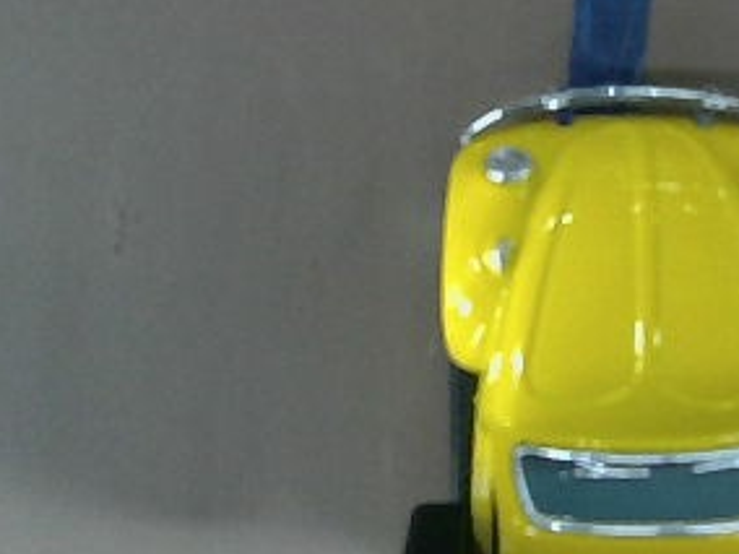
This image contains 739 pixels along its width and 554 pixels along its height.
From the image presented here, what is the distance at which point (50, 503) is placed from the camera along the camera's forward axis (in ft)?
0.581

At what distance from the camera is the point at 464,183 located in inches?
5.66

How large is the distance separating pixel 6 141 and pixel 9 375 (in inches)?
1.26

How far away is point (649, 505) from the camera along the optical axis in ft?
0.435

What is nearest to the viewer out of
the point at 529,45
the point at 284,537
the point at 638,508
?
the point at 638,508

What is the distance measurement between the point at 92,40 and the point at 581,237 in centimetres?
6.9

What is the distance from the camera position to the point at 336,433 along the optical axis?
171 mm

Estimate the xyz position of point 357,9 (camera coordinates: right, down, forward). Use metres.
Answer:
(-0.002, -0.035, 0.155)

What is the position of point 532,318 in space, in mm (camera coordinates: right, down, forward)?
(18, 5, 138)

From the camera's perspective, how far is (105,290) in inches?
6.63

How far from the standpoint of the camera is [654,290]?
0.135 metres

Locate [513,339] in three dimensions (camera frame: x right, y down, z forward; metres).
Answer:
(0.016, 0.007, 0.138)

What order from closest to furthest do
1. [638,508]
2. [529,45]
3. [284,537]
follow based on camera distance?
[638,508], [529,45], [284,537]

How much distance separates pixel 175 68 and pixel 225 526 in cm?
6.4

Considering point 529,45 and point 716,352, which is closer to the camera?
point 716,352

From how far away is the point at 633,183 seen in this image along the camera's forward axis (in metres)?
0.138

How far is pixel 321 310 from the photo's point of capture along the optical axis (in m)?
0.166

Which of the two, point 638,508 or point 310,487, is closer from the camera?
point 638,508

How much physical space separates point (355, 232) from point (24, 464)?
56 mm

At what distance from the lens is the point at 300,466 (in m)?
0.173

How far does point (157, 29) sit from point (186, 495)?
0.210ft

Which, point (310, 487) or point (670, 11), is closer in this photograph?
point (670, 11)
